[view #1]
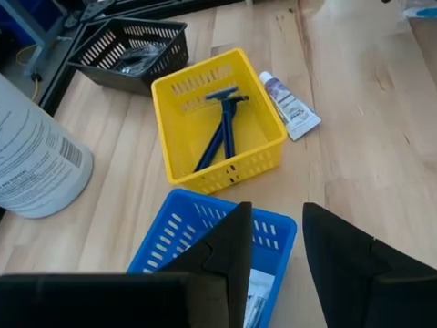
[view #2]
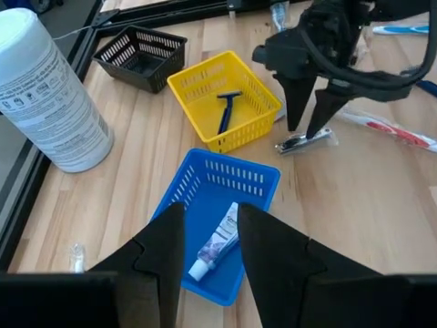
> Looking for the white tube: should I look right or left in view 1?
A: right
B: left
A
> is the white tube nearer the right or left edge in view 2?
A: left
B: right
A
